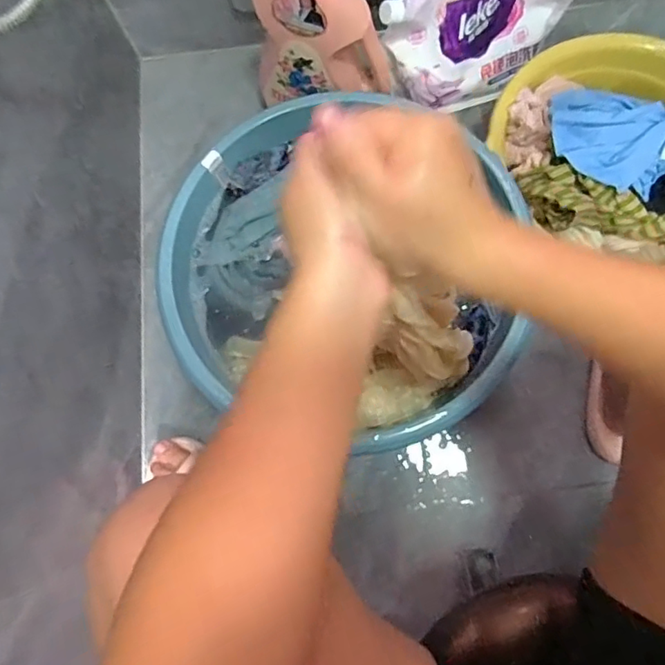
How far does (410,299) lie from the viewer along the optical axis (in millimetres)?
365

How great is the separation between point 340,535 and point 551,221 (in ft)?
1.64

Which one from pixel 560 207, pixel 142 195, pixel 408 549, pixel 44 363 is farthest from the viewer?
pixel 142 195

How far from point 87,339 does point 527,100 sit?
660 mm

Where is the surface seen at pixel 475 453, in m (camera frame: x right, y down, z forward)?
(0.205, 0.168, 0.770)

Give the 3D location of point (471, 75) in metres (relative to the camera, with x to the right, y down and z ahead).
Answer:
(0.221, -0.408, 0.809)

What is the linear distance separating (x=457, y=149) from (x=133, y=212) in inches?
26.81

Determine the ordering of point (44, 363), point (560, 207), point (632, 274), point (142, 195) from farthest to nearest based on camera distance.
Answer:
point (142, 195)
point (560, 207)
point (44, 363)
point (632, 274)

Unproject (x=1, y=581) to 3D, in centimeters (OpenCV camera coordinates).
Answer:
(-27.5, 20.5, 48.3)

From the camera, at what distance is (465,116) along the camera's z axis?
88.9cm

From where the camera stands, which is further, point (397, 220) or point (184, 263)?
point (184, 263)

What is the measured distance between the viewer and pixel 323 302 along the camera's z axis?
281 millimetres

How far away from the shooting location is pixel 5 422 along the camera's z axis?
0.50 meters

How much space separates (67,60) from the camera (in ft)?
2.20

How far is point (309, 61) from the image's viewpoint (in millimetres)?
701

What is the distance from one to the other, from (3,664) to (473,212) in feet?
1.72

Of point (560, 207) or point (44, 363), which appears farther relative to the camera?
point (560, 207)

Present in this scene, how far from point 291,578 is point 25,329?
0.41 meters

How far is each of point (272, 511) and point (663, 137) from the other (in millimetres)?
660

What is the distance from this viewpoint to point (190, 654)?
0.23 m

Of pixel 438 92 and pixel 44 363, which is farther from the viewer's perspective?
pixel 438 92

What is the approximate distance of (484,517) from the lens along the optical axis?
0.77m

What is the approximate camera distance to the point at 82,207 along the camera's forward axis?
2.213 ft
